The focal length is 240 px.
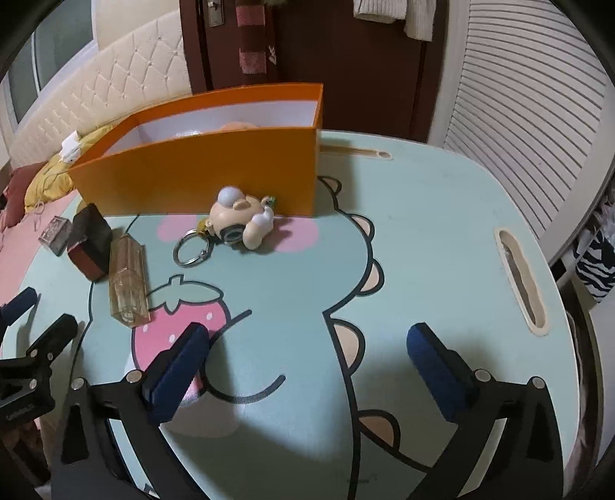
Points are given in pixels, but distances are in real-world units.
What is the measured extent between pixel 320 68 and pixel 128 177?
653mm

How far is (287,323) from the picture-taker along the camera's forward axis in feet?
0.391

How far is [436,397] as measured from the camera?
0.231 ft

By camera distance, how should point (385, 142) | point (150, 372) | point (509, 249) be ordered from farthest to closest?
point (385, 142)
point (509, 249)
point (150, 372)

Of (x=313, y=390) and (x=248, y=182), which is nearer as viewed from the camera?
(x=313, y=390)

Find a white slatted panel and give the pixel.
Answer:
(519,96)

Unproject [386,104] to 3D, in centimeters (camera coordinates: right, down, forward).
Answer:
(25.0, -48.3, 60.7)

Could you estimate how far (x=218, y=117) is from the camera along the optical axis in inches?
8.37

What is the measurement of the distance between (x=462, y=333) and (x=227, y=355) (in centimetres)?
12.9

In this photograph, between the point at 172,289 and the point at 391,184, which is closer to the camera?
the point at 172,289

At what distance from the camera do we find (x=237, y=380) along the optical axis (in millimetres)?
100

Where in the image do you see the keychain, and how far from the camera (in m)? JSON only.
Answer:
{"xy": [240, 223], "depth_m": 0.133}

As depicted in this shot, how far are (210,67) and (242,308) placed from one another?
78.3cm

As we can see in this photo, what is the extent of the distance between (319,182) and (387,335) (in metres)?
0.135

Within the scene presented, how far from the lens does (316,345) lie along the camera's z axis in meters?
0.112

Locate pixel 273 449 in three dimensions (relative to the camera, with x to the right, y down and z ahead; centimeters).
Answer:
(-1.5, 8.5, 7.9)

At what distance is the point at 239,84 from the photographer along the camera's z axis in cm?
57.2

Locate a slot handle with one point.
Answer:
[519, 281]

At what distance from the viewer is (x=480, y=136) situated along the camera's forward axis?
426 millimetres

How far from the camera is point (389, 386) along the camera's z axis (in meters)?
0.097
